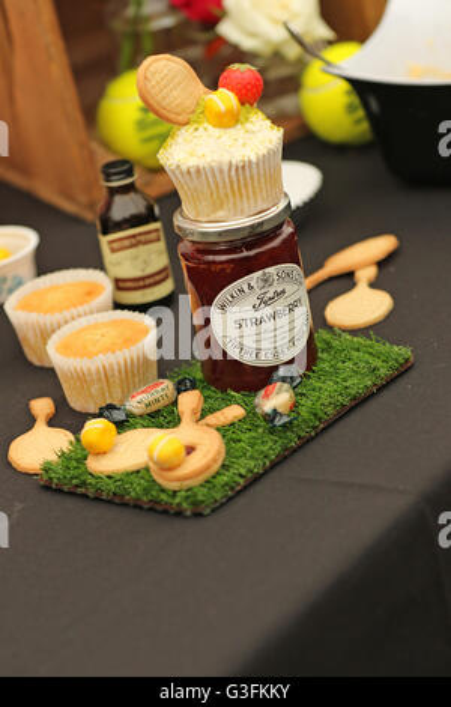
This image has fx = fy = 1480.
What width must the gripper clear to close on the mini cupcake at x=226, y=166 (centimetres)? Around 7.0 centimetres, I'd say.
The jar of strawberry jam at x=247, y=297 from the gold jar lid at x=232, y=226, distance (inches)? Best guess: 1.7 inches.
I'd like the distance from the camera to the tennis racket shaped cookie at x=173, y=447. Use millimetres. Its depth is about 813 millimetres.
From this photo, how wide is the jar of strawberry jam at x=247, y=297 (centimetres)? 6.7 centimetres wide.
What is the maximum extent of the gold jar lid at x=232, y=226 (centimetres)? around 6.6 centimetres
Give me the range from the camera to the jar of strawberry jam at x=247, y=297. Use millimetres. The depth is 863 millimetres.
